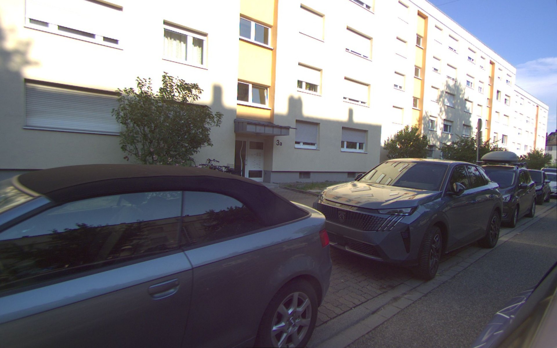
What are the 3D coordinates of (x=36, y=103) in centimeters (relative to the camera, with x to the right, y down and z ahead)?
(-711, -194, 858)

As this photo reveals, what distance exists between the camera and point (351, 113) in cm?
1684

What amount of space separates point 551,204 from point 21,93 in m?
20.5

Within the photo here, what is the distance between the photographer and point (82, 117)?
929 cm

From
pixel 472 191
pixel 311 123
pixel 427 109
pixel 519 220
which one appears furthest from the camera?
pixel 427 109

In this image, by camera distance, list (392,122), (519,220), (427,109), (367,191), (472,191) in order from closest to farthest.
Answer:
(367,191)
(472,191)
(519,220)
(392,122)
(427,109)

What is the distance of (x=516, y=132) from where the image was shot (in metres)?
52.1

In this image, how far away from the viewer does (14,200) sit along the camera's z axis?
1.34m

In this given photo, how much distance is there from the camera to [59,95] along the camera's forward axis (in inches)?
350

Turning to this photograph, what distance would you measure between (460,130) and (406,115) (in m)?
11.3

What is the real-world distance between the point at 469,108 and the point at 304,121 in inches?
1114

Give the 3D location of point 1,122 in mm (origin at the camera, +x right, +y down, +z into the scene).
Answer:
(-7619, -1287, 8013)

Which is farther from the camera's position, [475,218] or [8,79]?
[8,79]

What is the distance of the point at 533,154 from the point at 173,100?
64.4m

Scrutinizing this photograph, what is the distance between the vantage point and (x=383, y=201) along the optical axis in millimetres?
3834

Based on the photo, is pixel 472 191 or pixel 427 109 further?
pixel 427 109

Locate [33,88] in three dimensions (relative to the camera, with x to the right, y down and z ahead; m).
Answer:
(-7.15, -2.35, 8.52)

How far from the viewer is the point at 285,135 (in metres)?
14.0

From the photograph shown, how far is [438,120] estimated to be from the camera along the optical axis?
28.8 metres

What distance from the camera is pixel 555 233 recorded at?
6934 millimetres

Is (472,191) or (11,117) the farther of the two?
(11,117)

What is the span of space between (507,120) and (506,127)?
128 centimetres

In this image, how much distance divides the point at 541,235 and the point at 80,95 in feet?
43.5
